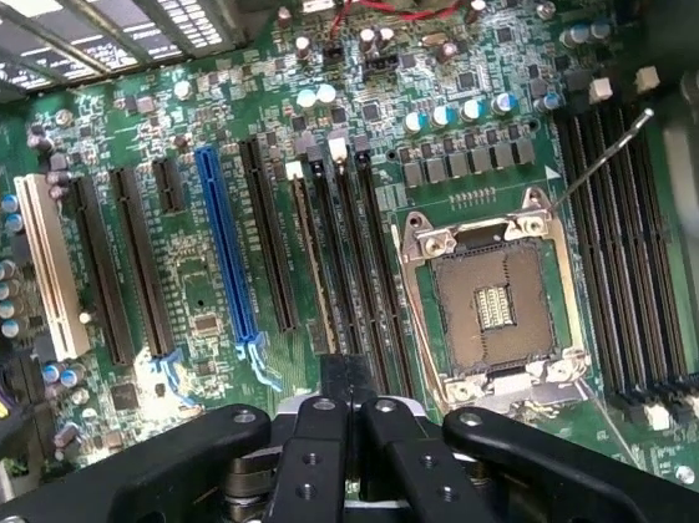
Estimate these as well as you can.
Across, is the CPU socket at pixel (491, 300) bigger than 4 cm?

Yes

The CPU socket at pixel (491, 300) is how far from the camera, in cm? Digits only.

22.8

